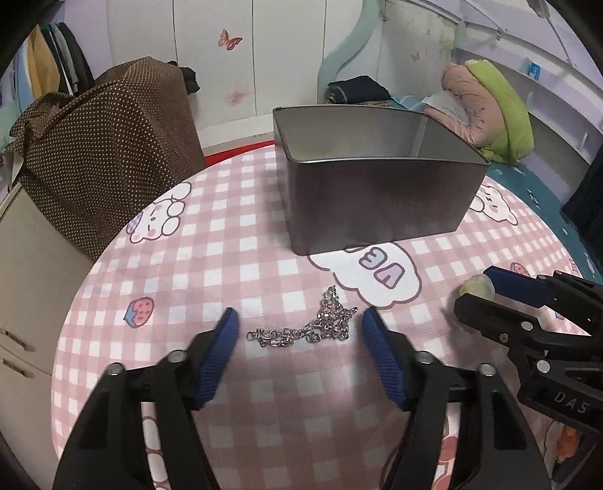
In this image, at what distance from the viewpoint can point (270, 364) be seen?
4.30 inches

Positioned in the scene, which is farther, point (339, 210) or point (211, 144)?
point (211, 144)

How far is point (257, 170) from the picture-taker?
21.6cm

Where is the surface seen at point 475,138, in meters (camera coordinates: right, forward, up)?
(0.899, 0.865, 0.598)

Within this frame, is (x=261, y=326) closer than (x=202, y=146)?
Yes

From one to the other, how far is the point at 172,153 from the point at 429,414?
2.396ft

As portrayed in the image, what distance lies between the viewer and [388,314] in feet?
0.412

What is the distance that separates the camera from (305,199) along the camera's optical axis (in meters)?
0.116

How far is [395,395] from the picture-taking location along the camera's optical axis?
0.218 feet

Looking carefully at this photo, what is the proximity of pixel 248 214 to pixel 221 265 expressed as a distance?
5.0 centimetres

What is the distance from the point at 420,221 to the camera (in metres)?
0.148

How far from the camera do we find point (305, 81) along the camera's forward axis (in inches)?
43.03

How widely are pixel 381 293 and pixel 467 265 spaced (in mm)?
81

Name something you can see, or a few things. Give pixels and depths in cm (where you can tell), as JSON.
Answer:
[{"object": "open grey metal tin", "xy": [377, 196], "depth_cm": 12.3}, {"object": "silver chain", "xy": [309, 327]}, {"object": "brown dotted bag", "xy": [109, 150]}, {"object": "pendant", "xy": [475, 286], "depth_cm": 11.9}]

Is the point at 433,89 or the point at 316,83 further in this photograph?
the point at 433,89

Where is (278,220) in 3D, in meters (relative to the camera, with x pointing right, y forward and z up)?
(-0.019, 0.173, 0.024)

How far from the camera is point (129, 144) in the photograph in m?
0.393

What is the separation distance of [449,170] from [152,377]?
180 millimetres
